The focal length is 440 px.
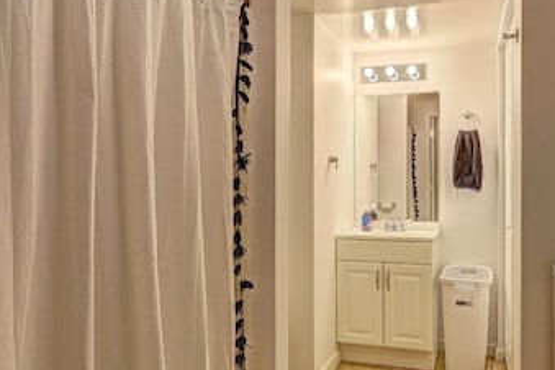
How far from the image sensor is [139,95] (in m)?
1.17

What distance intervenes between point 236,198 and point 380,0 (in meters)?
1.51

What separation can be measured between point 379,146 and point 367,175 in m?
0.27

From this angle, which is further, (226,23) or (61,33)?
(226,23)

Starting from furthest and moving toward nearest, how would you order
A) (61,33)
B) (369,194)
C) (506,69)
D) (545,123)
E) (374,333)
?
(369,194), (374,333), (506,69), (545,123), (61,33)

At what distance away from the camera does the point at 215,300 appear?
1.57 m

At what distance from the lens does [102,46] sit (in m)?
1.12

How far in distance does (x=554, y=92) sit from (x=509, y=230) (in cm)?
98

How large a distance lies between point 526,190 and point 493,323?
192cm

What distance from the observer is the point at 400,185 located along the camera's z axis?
3.49 m

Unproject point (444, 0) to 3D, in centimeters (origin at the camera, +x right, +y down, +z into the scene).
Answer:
(95, -104, 237)

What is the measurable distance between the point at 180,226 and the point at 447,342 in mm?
2226

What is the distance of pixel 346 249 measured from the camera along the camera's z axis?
3.03 metres

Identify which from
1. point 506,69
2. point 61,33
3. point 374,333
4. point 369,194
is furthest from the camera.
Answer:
point 369,194

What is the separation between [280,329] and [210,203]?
2.09 ft

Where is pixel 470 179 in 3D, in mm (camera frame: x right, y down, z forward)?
(1472, -43, 3148)

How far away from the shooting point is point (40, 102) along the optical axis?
95cm

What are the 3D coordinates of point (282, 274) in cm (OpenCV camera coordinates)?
(3, 37, 183)

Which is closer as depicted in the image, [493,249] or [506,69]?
[506,69]

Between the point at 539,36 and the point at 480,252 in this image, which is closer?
the point at 539,36

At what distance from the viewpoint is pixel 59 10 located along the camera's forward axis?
101 cm

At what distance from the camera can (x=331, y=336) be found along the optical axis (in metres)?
2.98

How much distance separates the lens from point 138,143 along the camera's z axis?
1.16 meters
